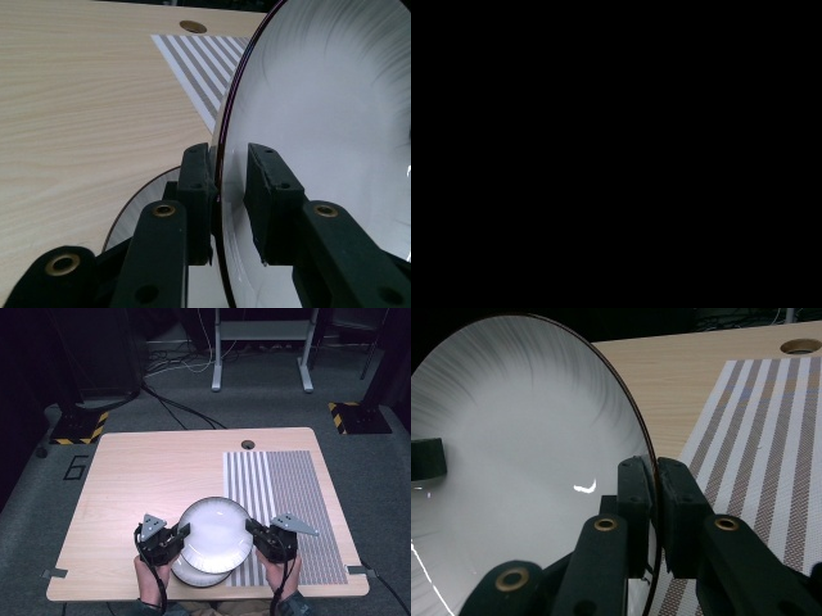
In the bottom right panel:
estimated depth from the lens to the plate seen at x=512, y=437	15.9 centimetres
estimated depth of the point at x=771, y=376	34.6 centimetres
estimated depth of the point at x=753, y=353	40.0 centimetres
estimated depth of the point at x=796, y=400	29.9 centimetres
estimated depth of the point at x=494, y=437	16.5 centimetres
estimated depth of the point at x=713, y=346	45.4 centimetres
